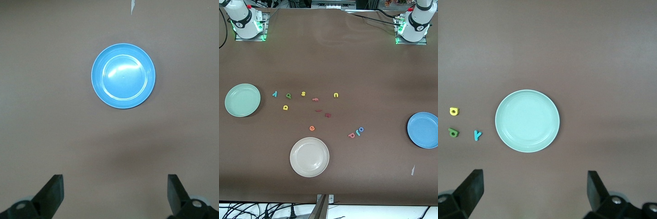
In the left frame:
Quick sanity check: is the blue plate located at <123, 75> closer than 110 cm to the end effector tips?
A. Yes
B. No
A
